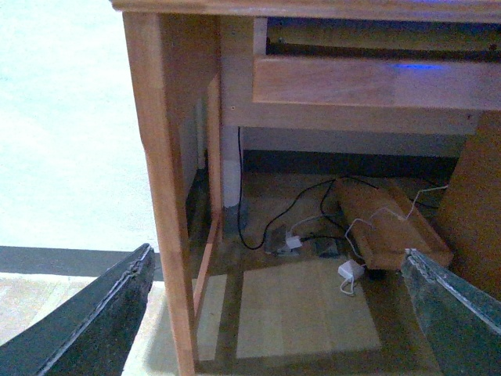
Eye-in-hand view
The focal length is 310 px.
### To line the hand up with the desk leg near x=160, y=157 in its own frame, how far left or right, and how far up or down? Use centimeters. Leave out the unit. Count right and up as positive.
(-12.0, -8.7)

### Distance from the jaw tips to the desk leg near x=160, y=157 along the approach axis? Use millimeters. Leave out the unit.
283

